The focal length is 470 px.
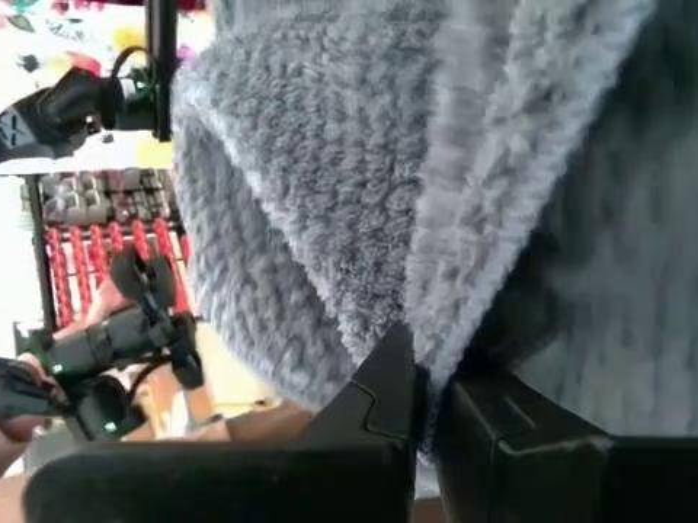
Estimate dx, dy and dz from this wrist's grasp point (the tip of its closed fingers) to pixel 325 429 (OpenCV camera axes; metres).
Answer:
(-0.021, 0.002, -0.049)

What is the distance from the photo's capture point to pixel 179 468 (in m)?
0.03

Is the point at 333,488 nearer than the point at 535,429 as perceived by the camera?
Yes

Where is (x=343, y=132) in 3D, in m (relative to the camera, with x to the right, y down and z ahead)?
(-0.001, -0.031, 0.114)

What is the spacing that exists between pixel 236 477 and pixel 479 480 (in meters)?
0.04

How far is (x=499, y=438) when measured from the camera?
5.7cm

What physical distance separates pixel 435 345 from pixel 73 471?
0.212ft

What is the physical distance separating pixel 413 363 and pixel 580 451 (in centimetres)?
4.3

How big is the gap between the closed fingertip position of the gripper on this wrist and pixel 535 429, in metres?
0.05

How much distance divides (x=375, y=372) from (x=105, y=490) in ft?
0.15

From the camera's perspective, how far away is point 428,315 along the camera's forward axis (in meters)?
0.09

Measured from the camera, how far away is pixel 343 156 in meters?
0.11

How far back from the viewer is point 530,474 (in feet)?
0.16

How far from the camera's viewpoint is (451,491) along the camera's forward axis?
0.08 metres

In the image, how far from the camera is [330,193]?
0.12m

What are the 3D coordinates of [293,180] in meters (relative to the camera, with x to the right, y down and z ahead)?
(-0.014, -0.020, 0.119)

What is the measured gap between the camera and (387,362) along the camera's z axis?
0.262ft

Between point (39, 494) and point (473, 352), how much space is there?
0.07 metres

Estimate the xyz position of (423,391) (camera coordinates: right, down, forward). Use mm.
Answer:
(14, 23, 83)

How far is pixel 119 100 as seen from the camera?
0.59m

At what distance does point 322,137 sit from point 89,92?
55.9cm

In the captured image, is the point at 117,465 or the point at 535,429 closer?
the point at 117,465
